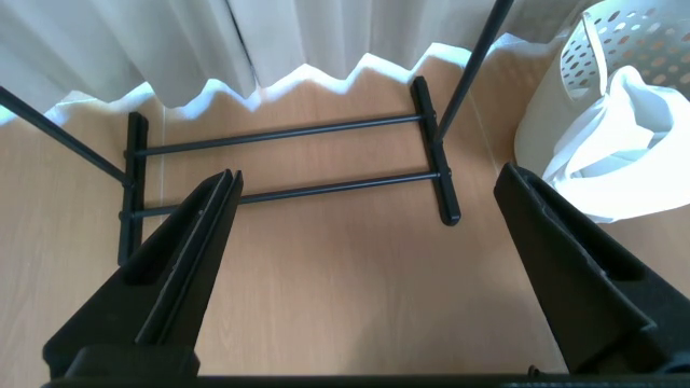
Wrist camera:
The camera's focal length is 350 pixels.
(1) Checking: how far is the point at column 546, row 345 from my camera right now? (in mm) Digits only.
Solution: 742
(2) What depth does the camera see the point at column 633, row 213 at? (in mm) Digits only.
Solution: 565
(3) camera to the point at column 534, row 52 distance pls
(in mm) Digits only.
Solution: 1024
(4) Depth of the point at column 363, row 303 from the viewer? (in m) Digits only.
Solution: 0.780
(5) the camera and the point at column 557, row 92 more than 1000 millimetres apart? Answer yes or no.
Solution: no
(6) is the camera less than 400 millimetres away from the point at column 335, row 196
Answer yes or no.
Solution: no
